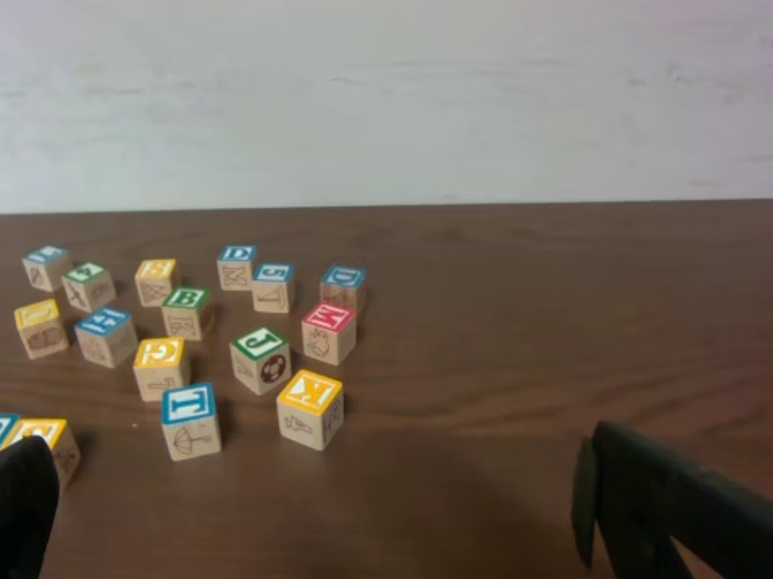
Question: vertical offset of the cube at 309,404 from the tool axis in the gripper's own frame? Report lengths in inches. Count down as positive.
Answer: 4

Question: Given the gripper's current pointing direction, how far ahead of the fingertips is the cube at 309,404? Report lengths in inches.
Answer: 7

